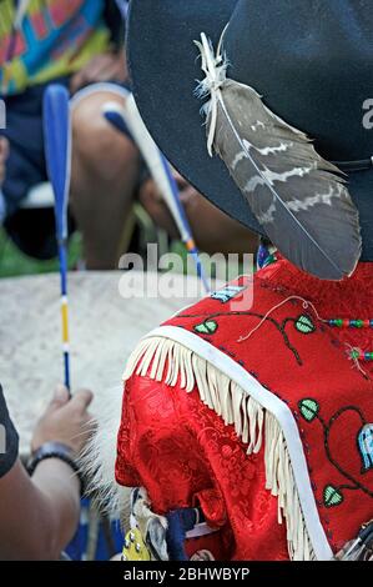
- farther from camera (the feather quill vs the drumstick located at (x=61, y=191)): The drumstick
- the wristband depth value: 197 centimetres
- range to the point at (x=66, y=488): 191 centimetres
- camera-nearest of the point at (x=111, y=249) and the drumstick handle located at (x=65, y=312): The drumstick handle located at (x=65, y=312)
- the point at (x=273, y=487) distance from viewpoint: 147 centimetres
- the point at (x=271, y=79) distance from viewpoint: 145 centimetres
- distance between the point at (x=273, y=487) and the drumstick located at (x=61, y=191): 83 centimetres
